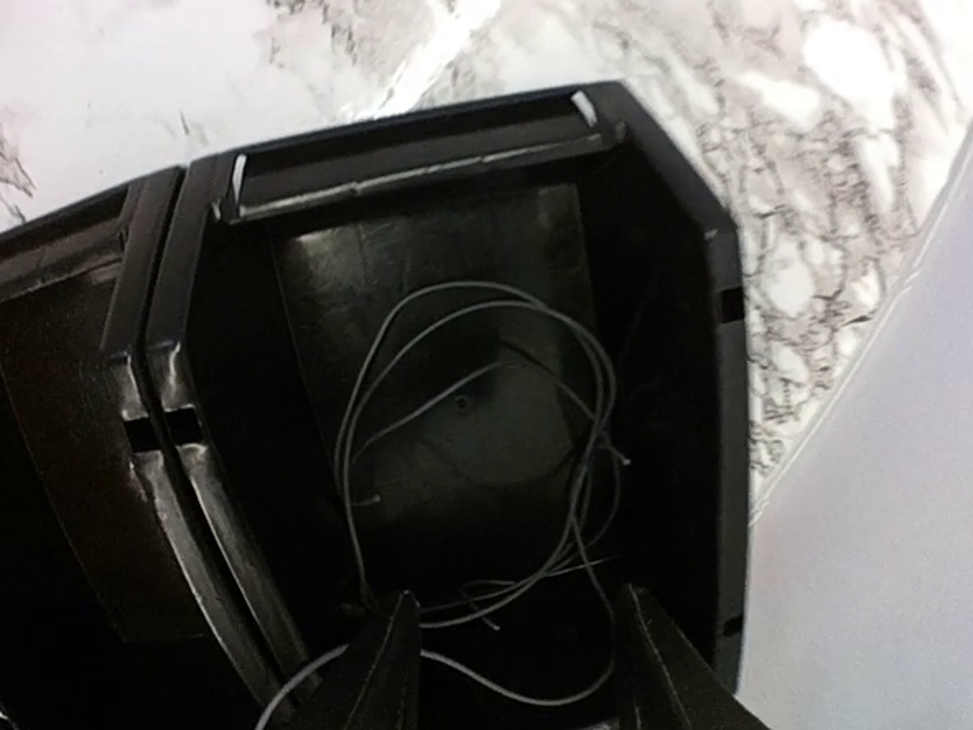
Input: Does the direction the gripper faces take it within 20 mm of the black bin @ [557, 195]? Reply YES or NO.
Output: NO
Input: How far does the black bin @ [557, 195] lie from the point of view of this shot (mm)? A rough figure will do.
Output: The depth is 175 mm.
